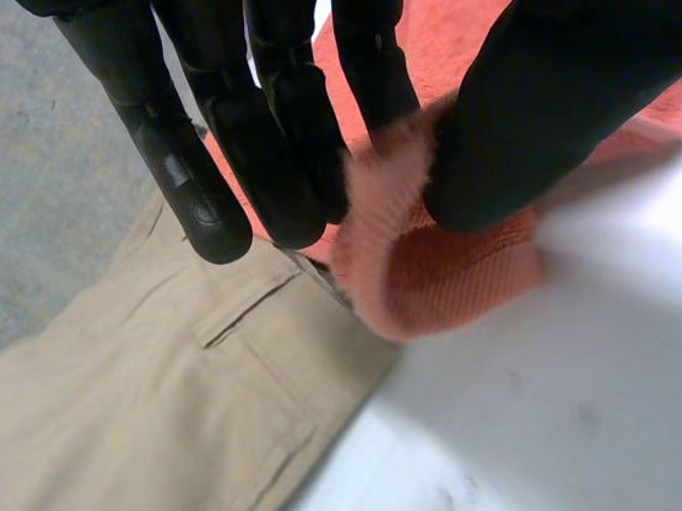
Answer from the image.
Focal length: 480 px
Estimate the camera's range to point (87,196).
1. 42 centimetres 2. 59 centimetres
2. 59 centimetres
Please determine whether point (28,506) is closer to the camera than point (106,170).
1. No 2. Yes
2. Yes
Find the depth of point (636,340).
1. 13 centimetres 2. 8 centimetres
1. 13 centimetres
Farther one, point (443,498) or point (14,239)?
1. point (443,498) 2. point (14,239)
2. point (14,239)
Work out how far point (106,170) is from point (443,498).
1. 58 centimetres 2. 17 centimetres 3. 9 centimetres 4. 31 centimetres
1. 58 centimetres
